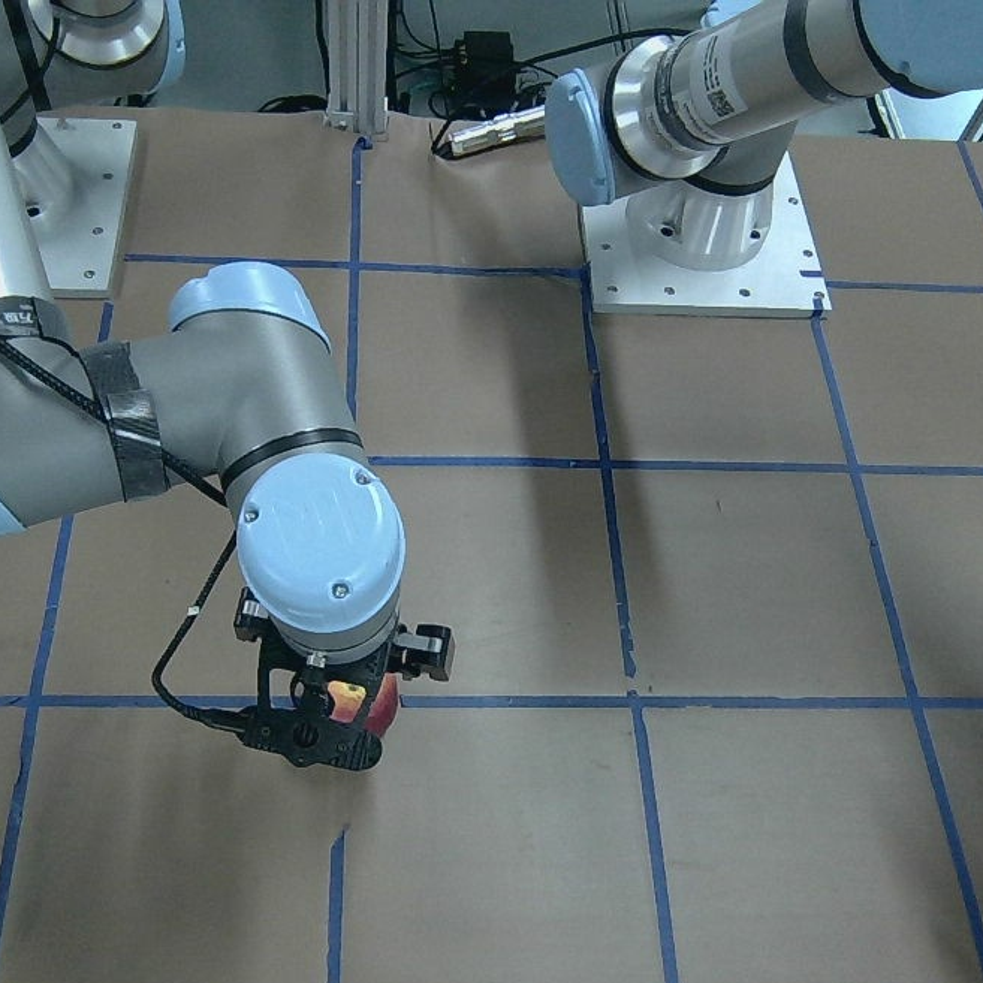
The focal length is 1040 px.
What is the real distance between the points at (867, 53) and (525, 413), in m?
0.447
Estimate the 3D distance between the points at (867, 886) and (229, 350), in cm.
62.8
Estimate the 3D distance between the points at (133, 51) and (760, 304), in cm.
65.3
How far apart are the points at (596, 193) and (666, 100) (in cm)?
11.5
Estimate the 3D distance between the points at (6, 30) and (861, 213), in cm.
88.9
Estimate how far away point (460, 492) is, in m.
0.954
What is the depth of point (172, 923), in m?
0.763
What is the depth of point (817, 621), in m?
0.907
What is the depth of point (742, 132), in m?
0.794
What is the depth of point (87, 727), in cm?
83.3
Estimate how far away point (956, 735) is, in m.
0.864
